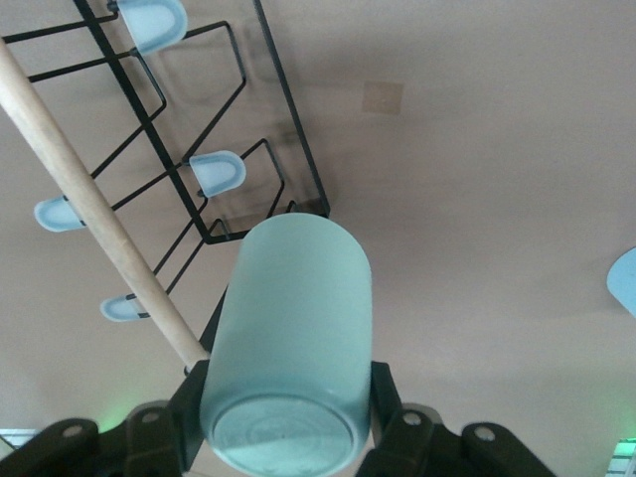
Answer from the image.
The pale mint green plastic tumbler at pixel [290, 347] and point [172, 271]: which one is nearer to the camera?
the pale mint green plastic tumbler at pixel [290, 347]
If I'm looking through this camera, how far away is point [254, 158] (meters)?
0.34 m
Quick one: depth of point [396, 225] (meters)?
0.36 m
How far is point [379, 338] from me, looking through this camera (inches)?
18 in
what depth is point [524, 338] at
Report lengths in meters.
0.42 m
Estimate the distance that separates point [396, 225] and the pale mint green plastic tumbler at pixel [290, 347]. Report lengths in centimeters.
26 cm
